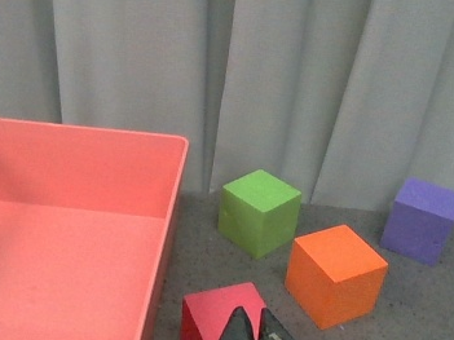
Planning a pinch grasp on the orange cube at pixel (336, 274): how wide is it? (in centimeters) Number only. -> 8.3
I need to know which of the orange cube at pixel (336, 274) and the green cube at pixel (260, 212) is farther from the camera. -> green cube
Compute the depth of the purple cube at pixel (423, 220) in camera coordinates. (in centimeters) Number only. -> 53.7
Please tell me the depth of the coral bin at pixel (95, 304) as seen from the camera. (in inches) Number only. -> 18.8
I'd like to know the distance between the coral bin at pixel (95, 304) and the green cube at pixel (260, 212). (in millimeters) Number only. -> 185
